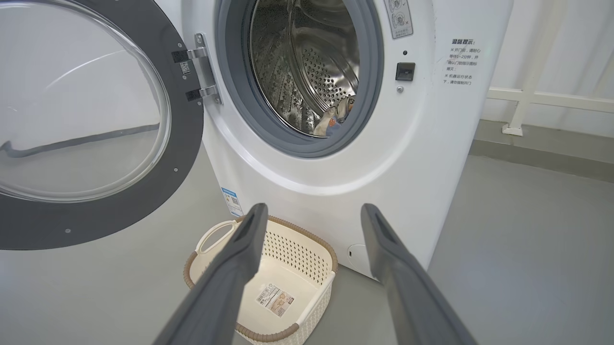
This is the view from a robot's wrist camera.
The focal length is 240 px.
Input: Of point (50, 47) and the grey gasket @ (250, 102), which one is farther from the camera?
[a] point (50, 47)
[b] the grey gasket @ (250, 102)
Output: b
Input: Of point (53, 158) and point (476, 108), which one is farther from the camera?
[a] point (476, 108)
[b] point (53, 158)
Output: b
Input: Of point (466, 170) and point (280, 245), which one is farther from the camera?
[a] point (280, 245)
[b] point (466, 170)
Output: b
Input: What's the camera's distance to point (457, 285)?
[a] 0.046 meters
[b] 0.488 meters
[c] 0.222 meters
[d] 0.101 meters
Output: b
